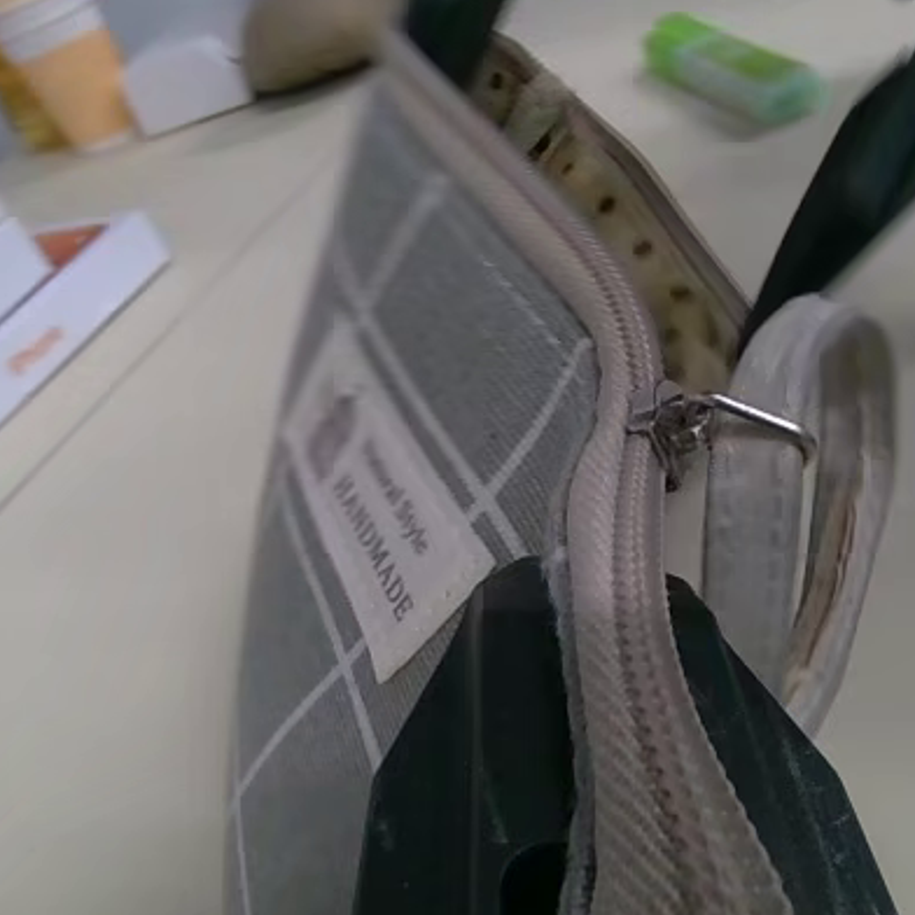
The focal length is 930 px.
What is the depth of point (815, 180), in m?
0.142
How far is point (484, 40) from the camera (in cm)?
15.3
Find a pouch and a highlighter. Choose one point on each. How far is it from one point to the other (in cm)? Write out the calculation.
Pouch: pixel (411, 423), depth ≈ 13.2 cm
Highlighter: pixel (734, 66), depth ≈ 33.5 cm
Difference across the image ≈ 18.4 cm
Depth difference = 33.5 - 13.2 = 20.3 cm
Distance = √(difference across the image² + depth difference²) = √(18.4² + 20.3²) = 27.4 cm
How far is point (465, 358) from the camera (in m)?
0.123
